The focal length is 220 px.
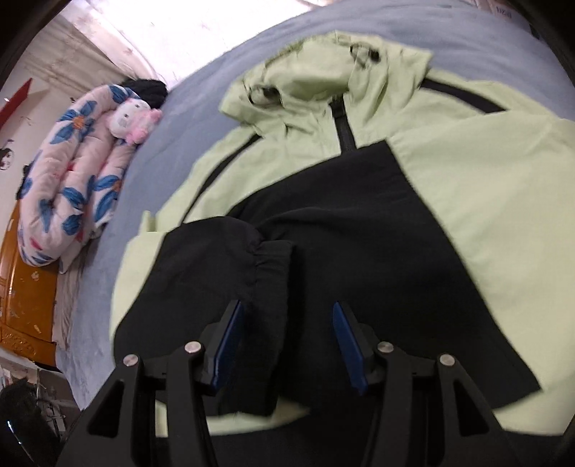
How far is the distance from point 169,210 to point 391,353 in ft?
1.030

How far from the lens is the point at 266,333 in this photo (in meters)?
0.113

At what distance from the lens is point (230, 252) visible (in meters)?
0.150

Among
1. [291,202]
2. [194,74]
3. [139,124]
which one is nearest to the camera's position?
[291,202]

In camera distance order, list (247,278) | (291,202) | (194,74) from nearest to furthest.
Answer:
1. (247,278)
2. (291,202)
3. (194,74)

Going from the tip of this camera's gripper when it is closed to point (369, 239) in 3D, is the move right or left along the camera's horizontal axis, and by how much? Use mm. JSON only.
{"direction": "right", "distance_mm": 48}

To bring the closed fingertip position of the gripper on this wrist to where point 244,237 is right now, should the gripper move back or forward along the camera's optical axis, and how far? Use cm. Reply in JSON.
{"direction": "forward", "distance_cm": 2.1}

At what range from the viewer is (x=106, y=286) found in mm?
348

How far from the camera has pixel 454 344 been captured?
84mm

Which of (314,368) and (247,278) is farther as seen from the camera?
(247,278)

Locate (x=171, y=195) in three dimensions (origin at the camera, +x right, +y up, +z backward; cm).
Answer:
(-18.4, 8.2, -30.5)

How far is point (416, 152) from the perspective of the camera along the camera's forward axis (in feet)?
0.454

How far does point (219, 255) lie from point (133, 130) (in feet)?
2.444

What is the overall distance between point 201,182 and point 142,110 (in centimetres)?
65.3

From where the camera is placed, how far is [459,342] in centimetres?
8.3

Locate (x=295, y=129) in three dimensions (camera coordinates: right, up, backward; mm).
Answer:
(8, 123, -207)

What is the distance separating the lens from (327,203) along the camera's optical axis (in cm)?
14.9

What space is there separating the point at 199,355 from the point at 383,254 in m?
0.108

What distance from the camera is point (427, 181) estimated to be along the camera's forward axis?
0.128 metres

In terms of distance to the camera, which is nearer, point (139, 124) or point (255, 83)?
point (255, 83)

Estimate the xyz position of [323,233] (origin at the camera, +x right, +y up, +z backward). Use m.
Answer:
(0.023, 0.009, -0.143)

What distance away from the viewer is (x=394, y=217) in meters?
0.121

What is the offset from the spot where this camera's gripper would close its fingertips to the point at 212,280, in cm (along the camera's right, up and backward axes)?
(-5.5, 1.3, -2.0)

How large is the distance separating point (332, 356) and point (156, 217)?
31.7cm

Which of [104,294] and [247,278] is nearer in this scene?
[247,278]

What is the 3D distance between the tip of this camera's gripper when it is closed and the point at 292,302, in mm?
6
